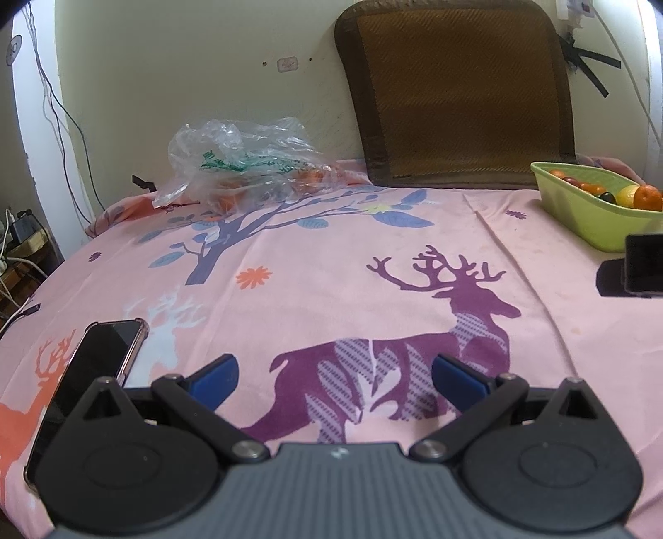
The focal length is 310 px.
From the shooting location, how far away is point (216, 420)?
6.9cm

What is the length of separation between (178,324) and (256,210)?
0.231 meters

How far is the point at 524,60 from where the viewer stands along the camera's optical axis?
333mm

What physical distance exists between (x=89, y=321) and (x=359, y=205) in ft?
1.121

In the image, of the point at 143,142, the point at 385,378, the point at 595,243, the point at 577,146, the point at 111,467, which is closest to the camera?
the point at 111,467

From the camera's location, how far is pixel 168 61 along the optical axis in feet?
1.290

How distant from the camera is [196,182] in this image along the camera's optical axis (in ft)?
1.301

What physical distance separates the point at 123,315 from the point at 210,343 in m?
0.122

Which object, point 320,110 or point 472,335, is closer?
point 472,335

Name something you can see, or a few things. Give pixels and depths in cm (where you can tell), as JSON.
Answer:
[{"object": "brown woven mat", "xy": [456, 91], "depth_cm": 39.2}, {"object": "crinkly clear plastic bag", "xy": [245, 162]}, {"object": "light green square plastic bowl", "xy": [589, 216], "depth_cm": 22.2}]

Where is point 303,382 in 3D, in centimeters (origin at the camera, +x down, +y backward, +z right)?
(5.5, -16.6, -2.0)

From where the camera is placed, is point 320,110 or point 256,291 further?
point 320,110

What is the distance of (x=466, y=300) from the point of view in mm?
203

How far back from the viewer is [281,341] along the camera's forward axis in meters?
0.194

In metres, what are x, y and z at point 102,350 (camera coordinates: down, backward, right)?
(0.052, -0.189, -0.189)

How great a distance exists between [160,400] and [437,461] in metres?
0.077

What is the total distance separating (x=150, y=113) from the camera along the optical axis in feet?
1.484

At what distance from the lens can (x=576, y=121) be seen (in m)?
0.383
